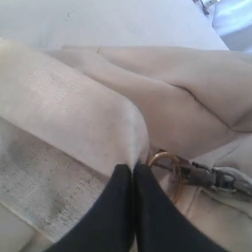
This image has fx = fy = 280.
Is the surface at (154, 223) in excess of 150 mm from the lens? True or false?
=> false
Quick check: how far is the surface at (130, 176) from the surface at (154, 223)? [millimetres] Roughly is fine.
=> ~31 mm
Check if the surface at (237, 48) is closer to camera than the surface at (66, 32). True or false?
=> false
